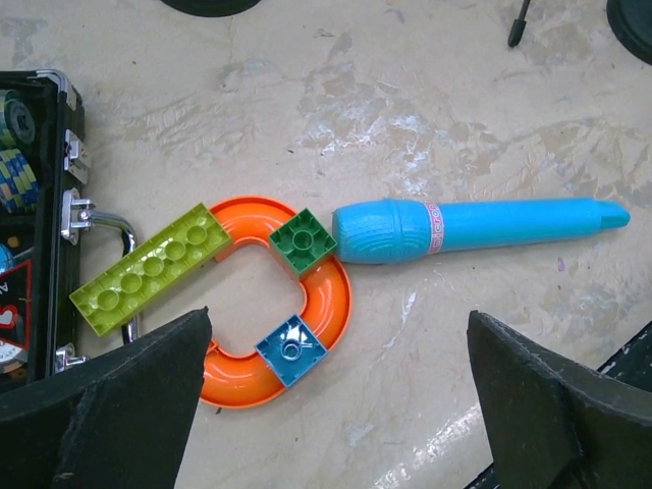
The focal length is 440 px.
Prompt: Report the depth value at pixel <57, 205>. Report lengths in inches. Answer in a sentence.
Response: From the lens, pixel <57, 205> is about 10.8 in away.

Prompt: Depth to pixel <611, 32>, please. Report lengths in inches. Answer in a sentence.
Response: Relative to the camera, pixel <611, 32> sits at a depth of 15.9 in.

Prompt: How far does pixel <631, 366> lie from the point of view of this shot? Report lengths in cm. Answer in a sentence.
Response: Along the camera's viewing axis, pixel <631, 366> is 30.7 cm out.

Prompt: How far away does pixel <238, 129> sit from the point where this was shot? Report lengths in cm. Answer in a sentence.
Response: The distance between the lens and pixel <238, 129> is 34.0 cm.

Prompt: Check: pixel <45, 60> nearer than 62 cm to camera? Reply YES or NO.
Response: YES

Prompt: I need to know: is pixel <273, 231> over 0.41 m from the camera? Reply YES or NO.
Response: NO

